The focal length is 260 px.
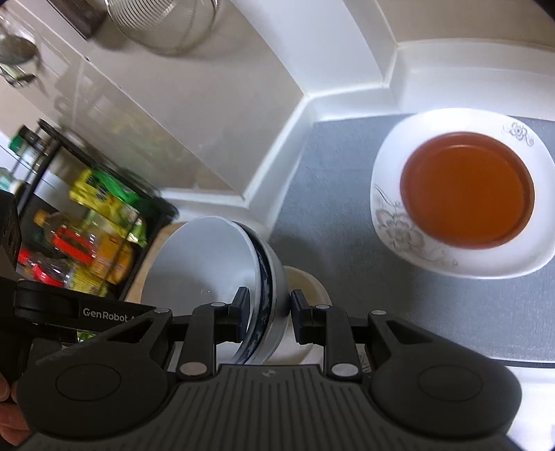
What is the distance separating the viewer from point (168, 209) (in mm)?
562

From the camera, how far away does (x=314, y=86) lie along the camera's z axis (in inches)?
15.02

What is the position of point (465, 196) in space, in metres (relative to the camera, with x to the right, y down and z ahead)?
(0.199, -0.039, 0.213)

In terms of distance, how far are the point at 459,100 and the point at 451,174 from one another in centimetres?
16.7

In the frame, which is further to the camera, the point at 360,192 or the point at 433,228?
the point at 360,192

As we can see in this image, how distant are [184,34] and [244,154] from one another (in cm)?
18.5

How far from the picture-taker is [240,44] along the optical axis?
0.299m

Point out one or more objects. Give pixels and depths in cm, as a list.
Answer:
- blue-trimmed bowl (215,257): 18.7 cm
- brown dish (467,193): 21.4 cm
- white plate (434,257): 19.6 cm

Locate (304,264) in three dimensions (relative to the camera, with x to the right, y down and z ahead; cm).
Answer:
(3.7, 3.5, 30.6)

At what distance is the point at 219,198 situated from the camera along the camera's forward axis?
394 mm

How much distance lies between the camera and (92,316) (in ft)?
0.359

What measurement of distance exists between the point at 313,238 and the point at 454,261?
0.560 ft

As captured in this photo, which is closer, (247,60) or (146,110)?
(146,110)

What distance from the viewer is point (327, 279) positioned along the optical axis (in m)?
0.280

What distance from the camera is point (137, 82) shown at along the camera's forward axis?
22.1 cm

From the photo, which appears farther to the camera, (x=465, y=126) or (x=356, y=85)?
(x=356, y=85)

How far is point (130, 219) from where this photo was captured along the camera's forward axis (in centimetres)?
51.0

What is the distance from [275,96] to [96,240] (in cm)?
46.0
